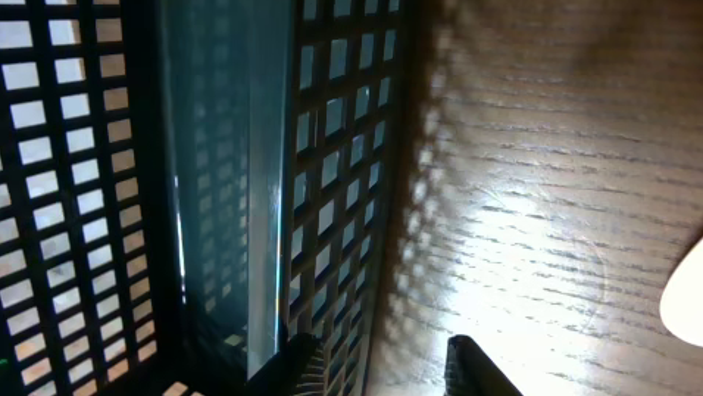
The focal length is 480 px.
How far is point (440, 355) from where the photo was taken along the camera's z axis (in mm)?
181

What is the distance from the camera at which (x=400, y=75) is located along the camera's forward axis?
0.468 feet

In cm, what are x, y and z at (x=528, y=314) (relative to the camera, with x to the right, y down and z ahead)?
(6.0, 3.9, 15.7)

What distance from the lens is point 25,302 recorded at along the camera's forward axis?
0.572 feet

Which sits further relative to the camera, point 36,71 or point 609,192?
point 36,71

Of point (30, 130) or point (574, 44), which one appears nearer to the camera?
point (574, 44)

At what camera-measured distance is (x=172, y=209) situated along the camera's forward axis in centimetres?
21.5

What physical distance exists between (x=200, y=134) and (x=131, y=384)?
0.119 m

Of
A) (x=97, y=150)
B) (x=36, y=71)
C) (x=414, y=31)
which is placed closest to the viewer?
(x=414, y=31)

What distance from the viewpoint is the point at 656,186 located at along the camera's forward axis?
0.125 m

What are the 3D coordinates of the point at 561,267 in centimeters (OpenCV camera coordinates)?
(6.6, 2.2, 14.6)

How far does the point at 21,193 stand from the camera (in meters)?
0.167

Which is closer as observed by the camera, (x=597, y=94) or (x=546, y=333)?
(x=597, y=94)

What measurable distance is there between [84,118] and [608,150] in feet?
0.575

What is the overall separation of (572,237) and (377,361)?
0.098m

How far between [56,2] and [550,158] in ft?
0.541

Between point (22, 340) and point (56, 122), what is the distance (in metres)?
0.078

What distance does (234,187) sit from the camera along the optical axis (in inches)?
7.70

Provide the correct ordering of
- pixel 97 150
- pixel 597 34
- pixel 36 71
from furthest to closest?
pixel 97 150
pixel 36 71
pixel 597 34

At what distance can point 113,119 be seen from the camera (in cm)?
18.6

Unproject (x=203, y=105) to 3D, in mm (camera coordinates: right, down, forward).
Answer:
(-57, -36, 190)

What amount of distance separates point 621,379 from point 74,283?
0.656ft

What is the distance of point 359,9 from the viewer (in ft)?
0.375
